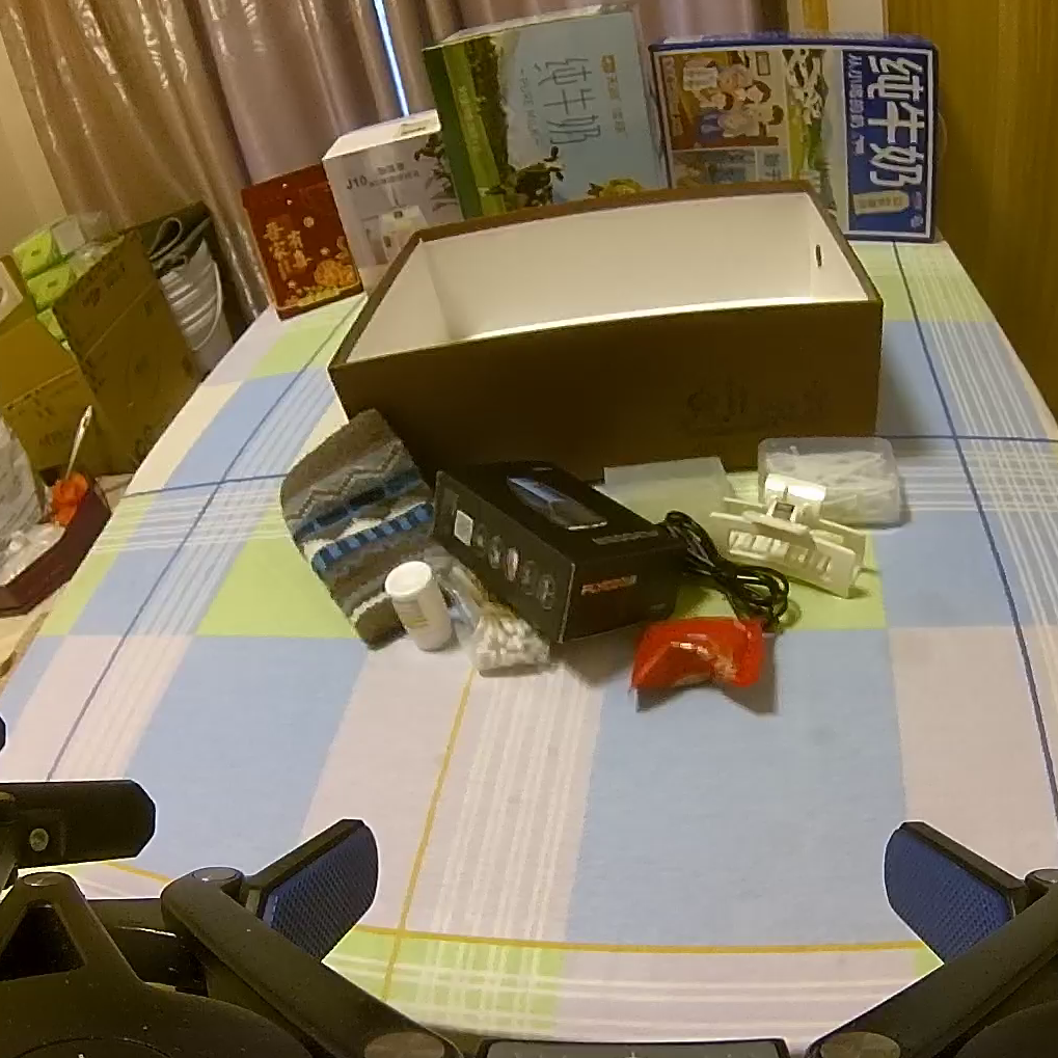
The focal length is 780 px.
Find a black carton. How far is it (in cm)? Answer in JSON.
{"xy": [554, 545], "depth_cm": 36.5}
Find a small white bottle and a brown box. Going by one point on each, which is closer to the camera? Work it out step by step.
Small white bottle: pixel (419, 604), depth ≈ 40.5 cm
Brown box: pixel (614, 390), depth ≈ 45.0 cm
Comparison: 40.5 < 45.0
Closer: small white bottle
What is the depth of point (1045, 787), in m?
0.33
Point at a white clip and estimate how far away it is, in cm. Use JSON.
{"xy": [790, 540], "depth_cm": 40.5}
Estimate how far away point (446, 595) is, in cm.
44.6
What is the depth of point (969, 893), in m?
0.10
